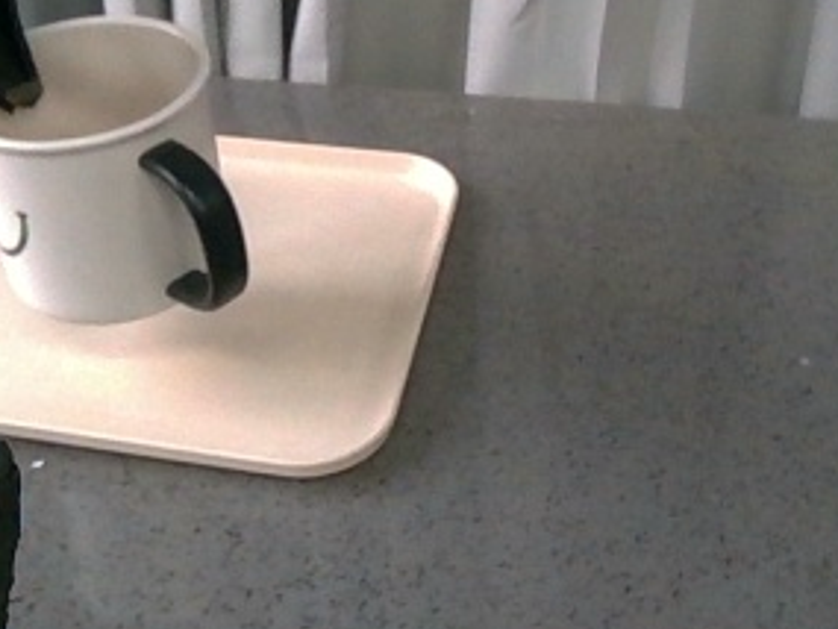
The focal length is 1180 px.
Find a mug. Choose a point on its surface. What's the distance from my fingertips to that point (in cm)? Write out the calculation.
Where the fingertips would meet: pixel (501, 480), depth ≈ 10.0 cm
Mug: pixel (104, 201), depth ≈ 40.4 cm
Ahead = object depth - fingertip depth = 40.4 - 10.0 = 30.4 cm
Right of the fingertips ≈ -11.3 cm
Down from the fingertips ≈ -2.8 cm
Total distance = √(ahead² + right² + down²) = √(30.4² + (-11.3)² + (-2.8)²) = 32.6 cm
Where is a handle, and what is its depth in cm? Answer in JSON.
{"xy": [169, 160], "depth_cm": 40.3}
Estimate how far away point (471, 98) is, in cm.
68.8
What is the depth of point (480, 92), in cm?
69.5
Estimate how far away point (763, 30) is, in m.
0.661
